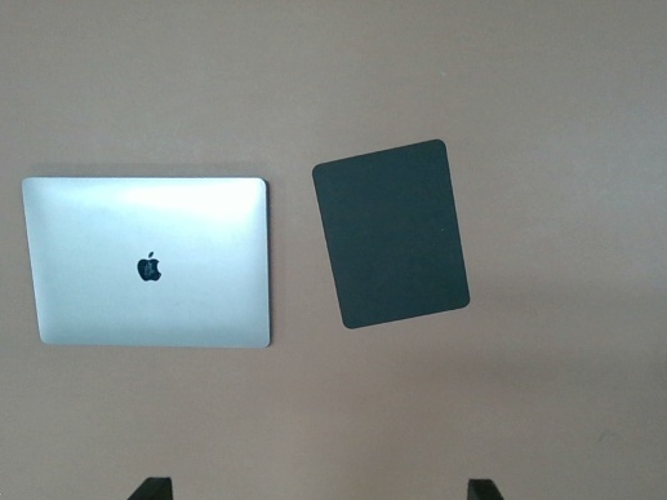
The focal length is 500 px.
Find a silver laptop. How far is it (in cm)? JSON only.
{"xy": [145, 261], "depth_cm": 62.4}
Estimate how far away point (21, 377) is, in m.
0.666
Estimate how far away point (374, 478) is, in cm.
68.5
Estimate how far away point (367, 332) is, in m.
0.645
